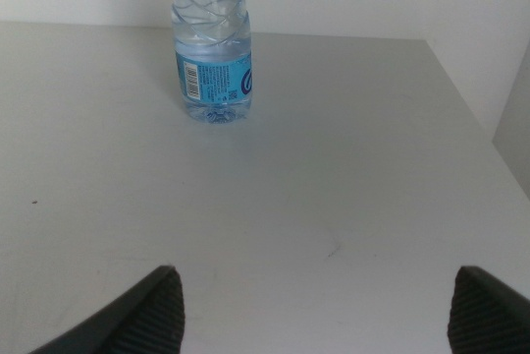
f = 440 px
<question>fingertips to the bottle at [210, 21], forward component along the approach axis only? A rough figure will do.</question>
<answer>It's 28 centimeters.</answer>
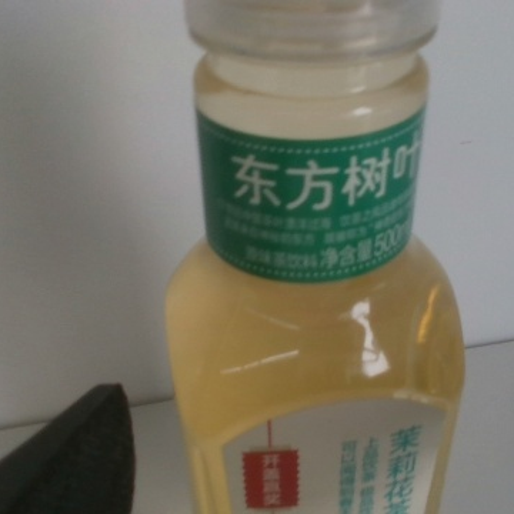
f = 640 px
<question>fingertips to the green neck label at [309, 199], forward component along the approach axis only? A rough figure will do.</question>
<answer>It's 14 centimeters.</answer>
